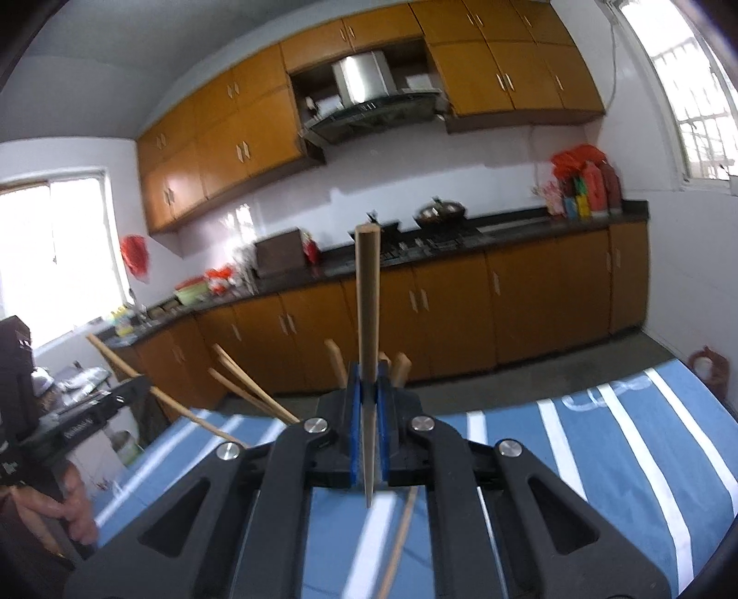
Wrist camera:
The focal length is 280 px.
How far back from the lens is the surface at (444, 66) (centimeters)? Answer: 119.0
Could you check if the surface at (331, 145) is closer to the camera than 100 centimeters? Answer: no
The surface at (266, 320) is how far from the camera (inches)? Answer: 64.2
